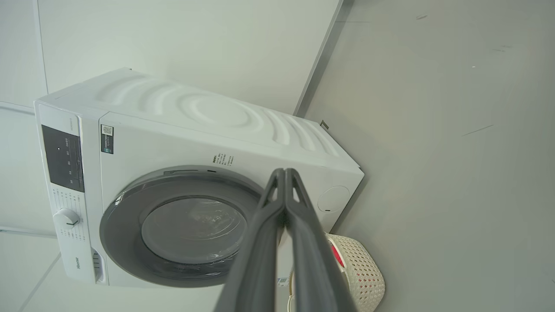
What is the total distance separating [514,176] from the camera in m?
0.33
